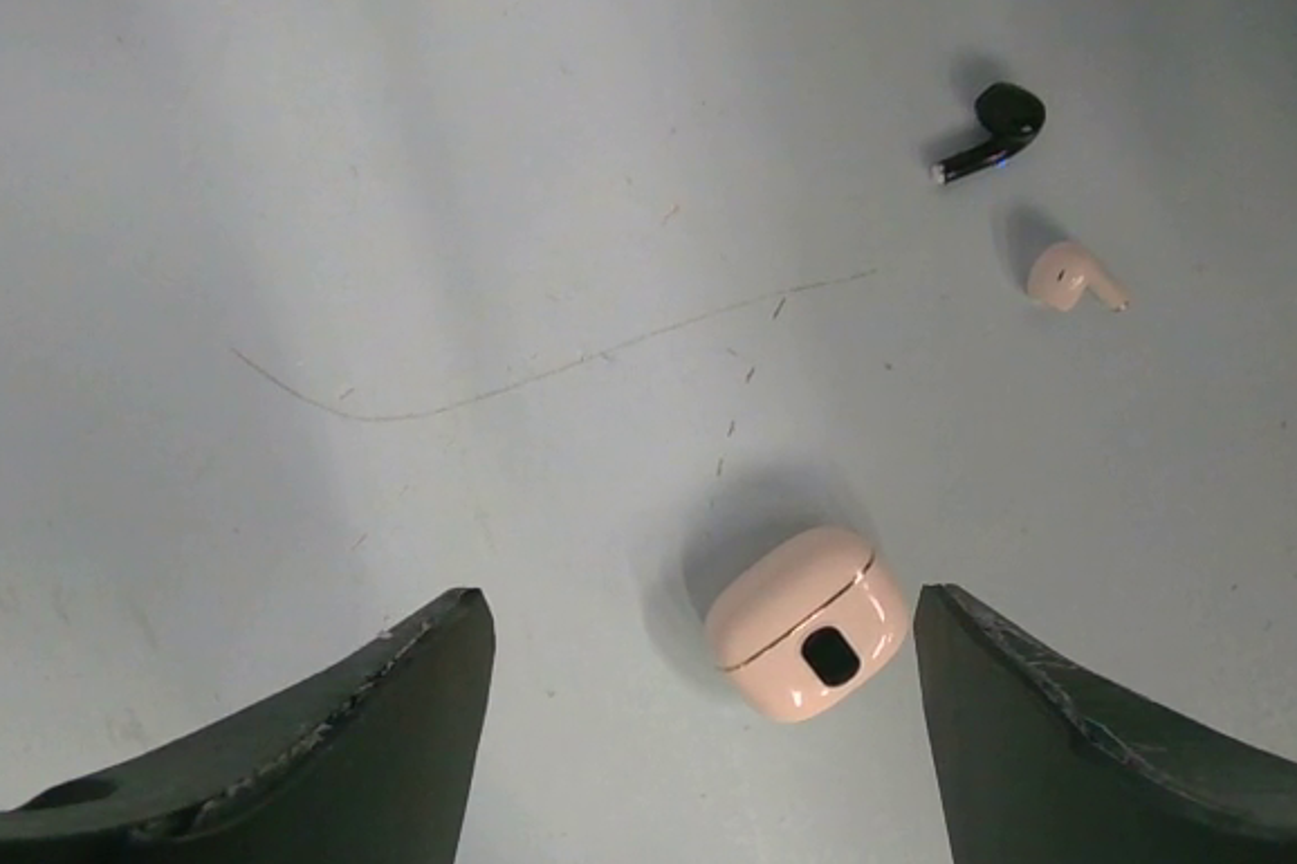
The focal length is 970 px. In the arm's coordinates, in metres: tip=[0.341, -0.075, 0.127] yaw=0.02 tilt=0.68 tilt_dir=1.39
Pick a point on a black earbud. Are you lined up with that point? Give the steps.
Black earbud: pixel (1010, 113)
Spot straight below the gripper: (639, 467)
Gap right in the picture ≈ 0.098 m
Gap up in the picture ≈ 0.091 m
Picture right, in the arm's axes = (cos(yaw), sin(yaw)) = (cos(0.02), sin(0.02)) = (1.000, 0.020)
Picture up, in the arm's axes = (-sin(yaw), cos(yaw)) = (-0.020, 1.000)
Move = gap right · picture right + gap up · picture up = 0.098 · (1.000, 0.020) + 0.091 · (-0.020, 1.000) = (0.096, 0.093) m
New position = tip + move = (0.341, -0.075) + (0.096, 0.093) = (0.437, 0.018) m
Length of the move = √(0.096² + 0.093²) = 0.134 m
Lined up (within 0.02 m)? 0.134 ≥ 0.02, so no
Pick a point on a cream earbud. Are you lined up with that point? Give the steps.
Cream earbud: pixel (1064, 274)
Spot straight below the gripper: (639, 467)
Gap right in the picture ≈ 0.115 m
Gap up in the picture ≈ 0.051 m
Picture right, in the arm's axes = (cos(yaw), sin(yaw)) = (cos(0.02), sin(0.02)) = (1.000, 0.020)
Picture up, in the arm's axes = (-sin(yaw), cos(yaw)) = (-0.020, 1.000)
Move = gap right · picture right + gap up · picture up = 0.115 · (1.000, 0.020) + 0.051 · (-0.020, 1.000) = (0.114, 0.053) m
New position = tip + move = (0.341, -0.075) + (0.114, 0.053) = (0.455, -0.022) m
Length of the move = √(0.114² + 0.053²) = 0.126 m
Lined up (within 0.02 m)? 0.126 ≥ 0.02, so no
